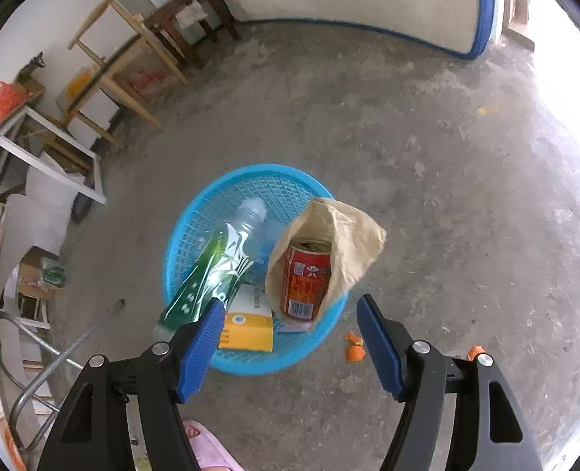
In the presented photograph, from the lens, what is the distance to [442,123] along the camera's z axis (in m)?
0.436

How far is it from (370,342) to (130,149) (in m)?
1.238

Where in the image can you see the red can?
[304,282]

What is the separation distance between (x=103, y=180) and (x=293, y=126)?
1063mm

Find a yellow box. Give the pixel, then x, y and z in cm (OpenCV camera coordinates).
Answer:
(246, 331), at (-5.0, 11.2, 26.3)

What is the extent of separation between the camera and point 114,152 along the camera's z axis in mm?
1019

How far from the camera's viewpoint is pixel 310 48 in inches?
27.70

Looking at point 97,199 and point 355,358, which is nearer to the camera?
point 355,358

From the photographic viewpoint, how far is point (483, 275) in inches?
12.58

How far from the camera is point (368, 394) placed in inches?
12.76

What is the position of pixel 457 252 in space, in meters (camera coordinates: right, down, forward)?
(0.297, 0.027, 0.351)

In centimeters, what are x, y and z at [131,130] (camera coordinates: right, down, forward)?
(-87.3, -59.0, 102.4)

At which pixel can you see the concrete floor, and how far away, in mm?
(447, 179), 396 mm

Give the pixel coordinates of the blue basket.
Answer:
[229, 368]

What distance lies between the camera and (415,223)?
39.5cm

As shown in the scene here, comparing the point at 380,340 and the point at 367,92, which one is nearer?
the point at 380,340

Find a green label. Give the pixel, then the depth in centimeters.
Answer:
[213,274], 22.9 centimeters

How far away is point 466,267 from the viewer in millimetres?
337

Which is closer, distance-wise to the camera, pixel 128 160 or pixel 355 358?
pixel 355 358

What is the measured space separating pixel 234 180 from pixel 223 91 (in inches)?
26.96

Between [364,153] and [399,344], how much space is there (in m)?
0.472

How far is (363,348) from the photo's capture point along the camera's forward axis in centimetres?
35.5

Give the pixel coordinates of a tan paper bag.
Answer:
[353,237]
